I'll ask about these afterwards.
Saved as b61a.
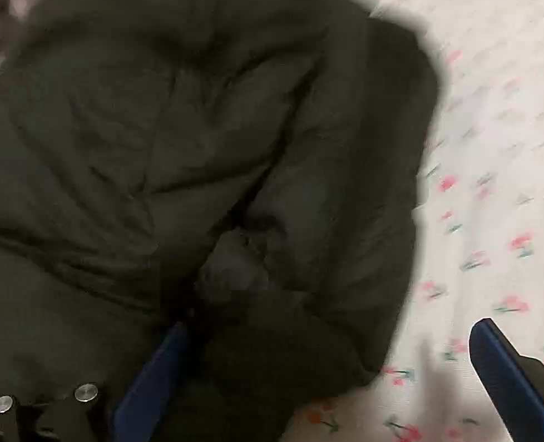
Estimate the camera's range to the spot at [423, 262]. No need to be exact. 7 in
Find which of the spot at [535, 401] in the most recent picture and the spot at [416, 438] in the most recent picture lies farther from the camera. The spot at [416, 438] in the most recent picture
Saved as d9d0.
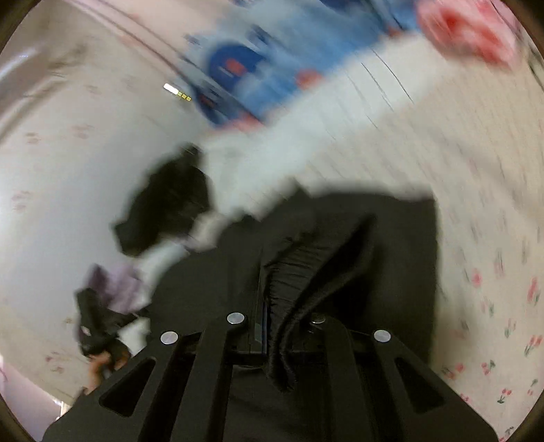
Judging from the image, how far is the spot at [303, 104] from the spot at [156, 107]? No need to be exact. 38 in
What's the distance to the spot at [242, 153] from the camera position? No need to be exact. 31 in
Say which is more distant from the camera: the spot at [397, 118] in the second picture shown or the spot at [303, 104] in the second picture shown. The spot at [303, 104] in the second picture shown
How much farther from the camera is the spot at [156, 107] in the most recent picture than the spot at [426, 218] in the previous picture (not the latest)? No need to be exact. 33 in
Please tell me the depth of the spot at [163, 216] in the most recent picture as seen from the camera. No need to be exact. 28 in
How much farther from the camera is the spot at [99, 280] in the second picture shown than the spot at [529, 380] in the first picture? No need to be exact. 17 in
